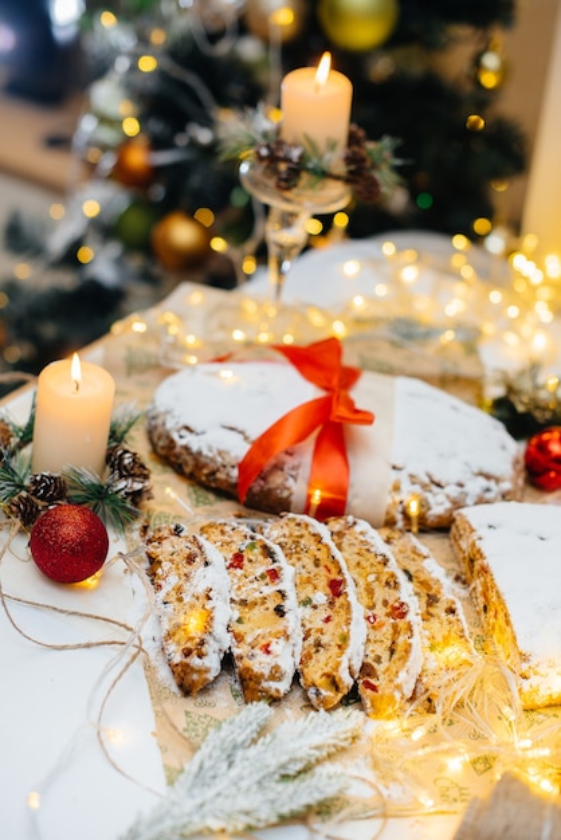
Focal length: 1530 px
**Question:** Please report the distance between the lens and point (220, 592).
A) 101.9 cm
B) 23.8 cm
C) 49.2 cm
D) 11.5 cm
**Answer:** A) 101.9 cm

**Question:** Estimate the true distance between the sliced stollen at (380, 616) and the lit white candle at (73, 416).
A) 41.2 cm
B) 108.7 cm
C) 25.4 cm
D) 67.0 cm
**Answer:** C) 25.4 cm

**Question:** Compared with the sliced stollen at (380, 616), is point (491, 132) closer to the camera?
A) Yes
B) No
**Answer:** B) No

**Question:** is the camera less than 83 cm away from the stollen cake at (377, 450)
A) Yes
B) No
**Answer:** B) No

